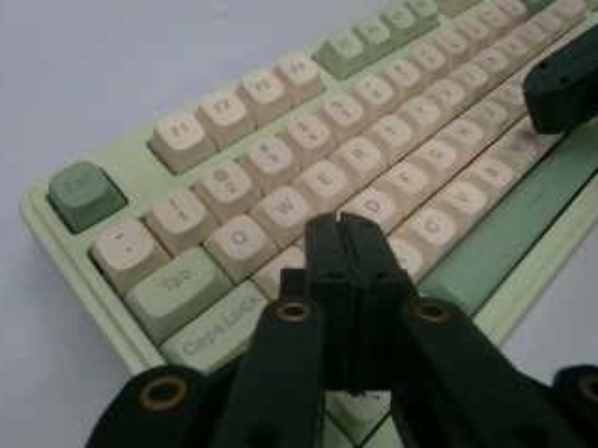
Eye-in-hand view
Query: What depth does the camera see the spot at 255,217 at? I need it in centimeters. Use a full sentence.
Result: Seen from the camera, the spot at 255,217 lies at a depth of 13.7 cm.
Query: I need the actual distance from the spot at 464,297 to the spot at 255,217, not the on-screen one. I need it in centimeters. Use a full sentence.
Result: The straight-line distance between the spot at 464,297 and the spot at 255,217 is 7.1 cm.
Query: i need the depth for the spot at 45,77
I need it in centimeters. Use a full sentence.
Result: Looking through the camera, the spot at 45,77 is about 21.2 cm away.
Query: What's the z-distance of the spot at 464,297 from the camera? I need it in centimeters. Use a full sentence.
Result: The spot at 464,297 has a depth from the camera of 12.5 cm.
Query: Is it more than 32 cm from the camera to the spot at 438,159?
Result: No.
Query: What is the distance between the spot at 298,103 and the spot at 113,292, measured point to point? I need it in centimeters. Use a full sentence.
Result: A straight line from the spot at 298,103 to the spot at 113,292 would be 10.1 cm long.
